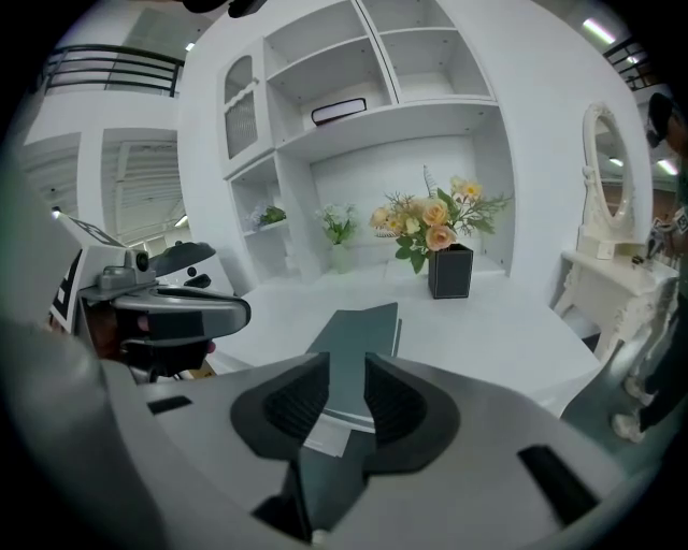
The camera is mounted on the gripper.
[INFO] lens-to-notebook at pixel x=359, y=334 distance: 30 cm
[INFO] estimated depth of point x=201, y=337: 9 cm
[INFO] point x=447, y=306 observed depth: 34 cm
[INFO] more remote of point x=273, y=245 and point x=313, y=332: point x=273, y=245
